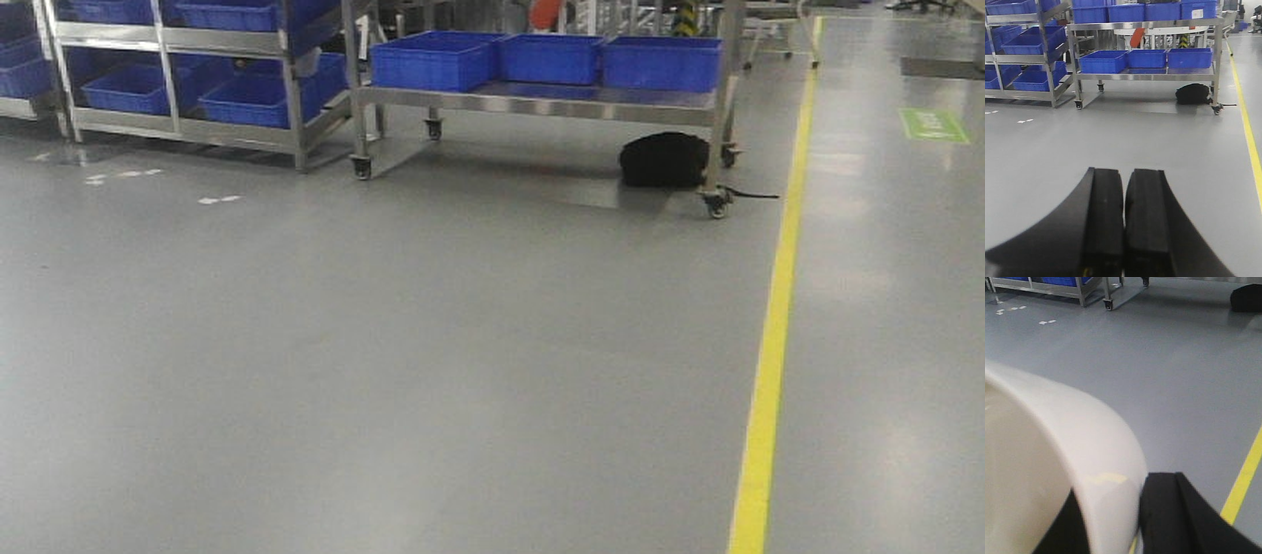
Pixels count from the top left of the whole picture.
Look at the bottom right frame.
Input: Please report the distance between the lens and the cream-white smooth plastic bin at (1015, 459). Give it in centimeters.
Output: 15.9 cm
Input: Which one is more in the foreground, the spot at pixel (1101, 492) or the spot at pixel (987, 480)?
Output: The spot at pixel (1101, 492)
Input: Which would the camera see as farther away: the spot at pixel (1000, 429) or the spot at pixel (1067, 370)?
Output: The spot at pixel (1067, 370)
